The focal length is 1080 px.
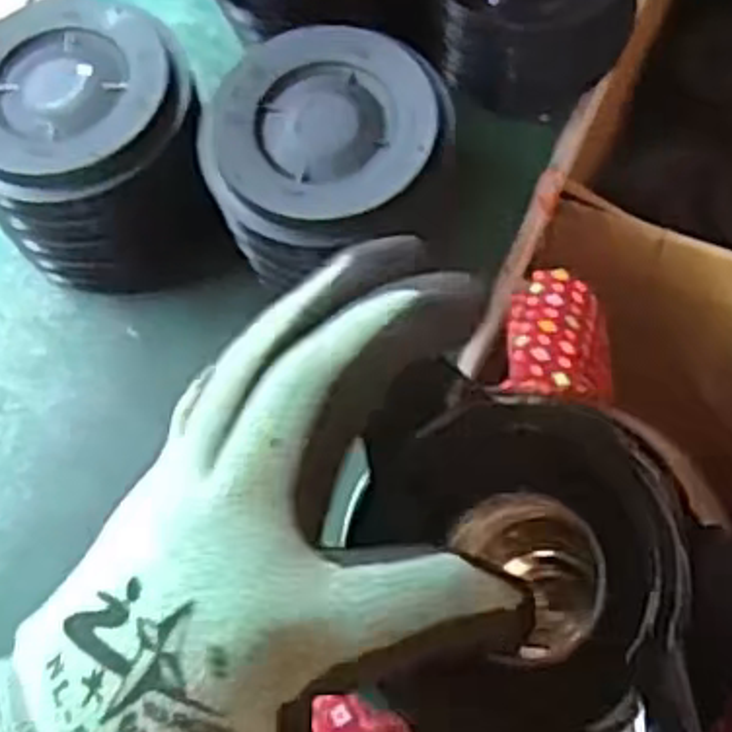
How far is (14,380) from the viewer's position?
61.0 cm

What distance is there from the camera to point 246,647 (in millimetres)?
218

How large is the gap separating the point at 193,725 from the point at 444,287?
0.110m

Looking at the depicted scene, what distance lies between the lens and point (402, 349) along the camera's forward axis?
25.2cm

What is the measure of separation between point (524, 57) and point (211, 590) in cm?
45.7

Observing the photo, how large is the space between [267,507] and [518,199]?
1.308 ft

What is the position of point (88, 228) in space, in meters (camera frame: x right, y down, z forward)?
(-0.149, -0.076, 0.603)

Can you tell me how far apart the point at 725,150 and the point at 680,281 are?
10.24 inches

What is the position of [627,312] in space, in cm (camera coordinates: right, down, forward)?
(16.0, -3.3, 64.3)

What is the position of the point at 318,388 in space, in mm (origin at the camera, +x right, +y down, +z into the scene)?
(-10, 4, 240)

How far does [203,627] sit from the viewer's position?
0.724 feet

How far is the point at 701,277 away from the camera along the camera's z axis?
619 millimetres

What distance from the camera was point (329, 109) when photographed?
53.1 centimetres

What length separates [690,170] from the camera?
846mm

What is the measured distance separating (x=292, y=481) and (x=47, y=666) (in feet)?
0.215

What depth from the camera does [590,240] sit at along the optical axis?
634 millimetres

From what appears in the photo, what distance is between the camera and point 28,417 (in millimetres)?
604
